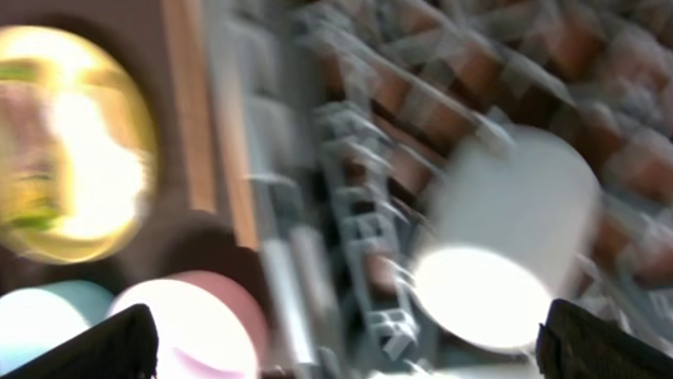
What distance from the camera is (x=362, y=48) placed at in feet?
0.831

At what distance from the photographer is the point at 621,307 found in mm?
239

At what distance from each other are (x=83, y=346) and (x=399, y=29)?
22.8 cm

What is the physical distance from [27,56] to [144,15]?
11.0 centimetres

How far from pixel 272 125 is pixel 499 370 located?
211 millimetres

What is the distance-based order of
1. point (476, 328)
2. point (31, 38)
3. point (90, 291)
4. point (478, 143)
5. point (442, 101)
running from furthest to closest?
point (90, 291), point (31, 38), point (442, 101), point (478, 143), point (476, 328)

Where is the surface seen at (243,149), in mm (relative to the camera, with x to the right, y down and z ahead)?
(-43, -18, 191)

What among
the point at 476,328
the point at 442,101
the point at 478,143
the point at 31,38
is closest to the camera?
the point at 476,328

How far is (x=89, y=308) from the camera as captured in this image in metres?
0.343

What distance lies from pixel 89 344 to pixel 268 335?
0.867 feet

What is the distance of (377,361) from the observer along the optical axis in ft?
0.938

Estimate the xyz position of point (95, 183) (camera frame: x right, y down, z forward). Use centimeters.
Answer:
(-19.5, -0.5, 33.5)

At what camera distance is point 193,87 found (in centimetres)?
29.7

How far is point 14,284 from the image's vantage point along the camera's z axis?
0.387 meters

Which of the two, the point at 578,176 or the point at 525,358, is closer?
the point at 578,176

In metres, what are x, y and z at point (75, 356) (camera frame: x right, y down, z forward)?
(-0.041, 0.027, 0.066)

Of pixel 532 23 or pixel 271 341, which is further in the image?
pixel 271 341

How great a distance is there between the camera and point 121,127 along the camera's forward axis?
0.313 metres

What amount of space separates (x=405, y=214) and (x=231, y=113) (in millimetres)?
133

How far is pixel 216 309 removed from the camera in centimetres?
28.4

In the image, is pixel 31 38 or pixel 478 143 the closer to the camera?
pixel 478 143

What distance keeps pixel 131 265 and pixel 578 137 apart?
13.42 inches

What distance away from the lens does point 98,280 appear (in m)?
0.358
